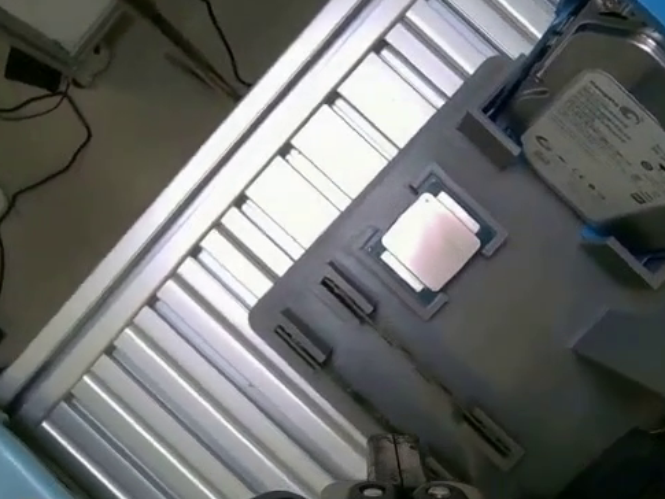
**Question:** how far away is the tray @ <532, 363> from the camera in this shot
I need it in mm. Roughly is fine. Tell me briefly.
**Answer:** It's 292 mm away.

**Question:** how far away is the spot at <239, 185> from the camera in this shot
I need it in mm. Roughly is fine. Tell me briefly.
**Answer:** It's 321 mm away.

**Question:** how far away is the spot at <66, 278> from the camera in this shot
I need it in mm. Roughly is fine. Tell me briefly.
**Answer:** It's 1257 mm away.

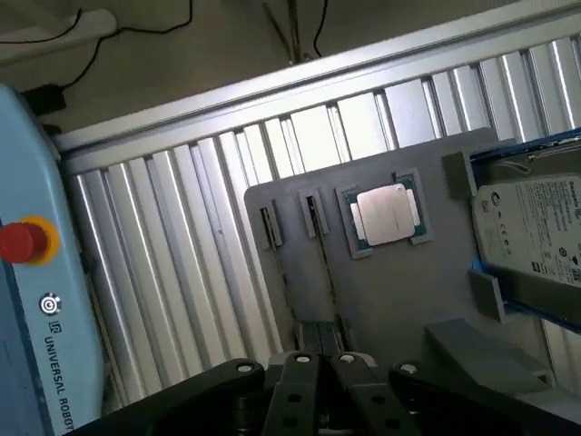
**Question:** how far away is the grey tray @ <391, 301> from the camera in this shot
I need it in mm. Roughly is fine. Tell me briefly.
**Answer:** It's 289 mm away.

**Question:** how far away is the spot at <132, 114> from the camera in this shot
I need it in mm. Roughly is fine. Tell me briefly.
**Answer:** It's 300 mm away.

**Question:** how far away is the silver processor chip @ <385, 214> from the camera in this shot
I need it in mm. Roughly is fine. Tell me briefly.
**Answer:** It's 273 mm away.

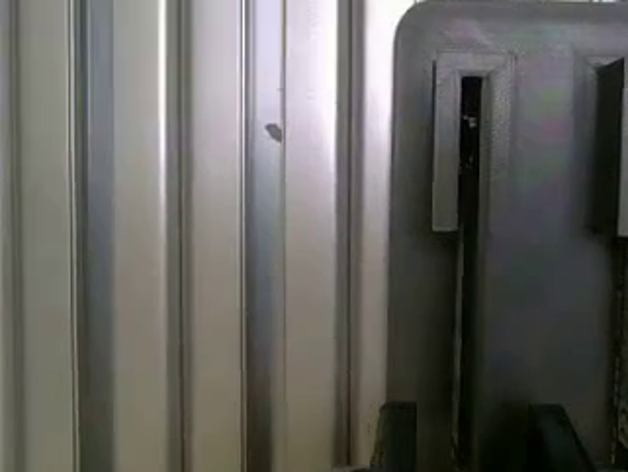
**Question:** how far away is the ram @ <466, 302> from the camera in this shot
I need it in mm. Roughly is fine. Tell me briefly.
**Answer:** It's 161 mm away.

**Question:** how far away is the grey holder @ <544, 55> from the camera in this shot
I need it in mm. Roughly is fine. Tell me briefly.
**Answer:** It's 163 mm away.

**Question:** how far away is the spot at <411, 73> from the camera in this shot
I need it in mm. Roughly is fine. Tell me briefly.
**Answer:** It's 168 mm away.

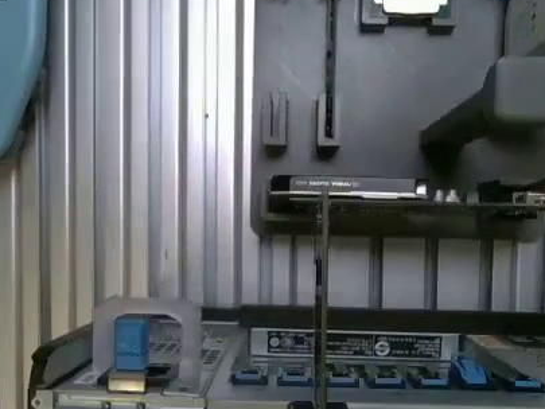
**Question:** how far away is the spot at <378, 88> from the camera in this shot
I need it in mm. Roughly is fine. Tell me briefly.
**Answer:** It's 375 mm away.

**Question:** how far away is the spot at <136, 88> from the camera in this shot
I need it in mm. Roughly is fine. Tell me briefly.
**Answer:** It's 388 mm away.

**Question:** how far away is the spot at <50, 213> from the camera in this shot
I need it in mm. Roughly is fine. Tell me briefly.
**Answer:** It's 384 mm away.

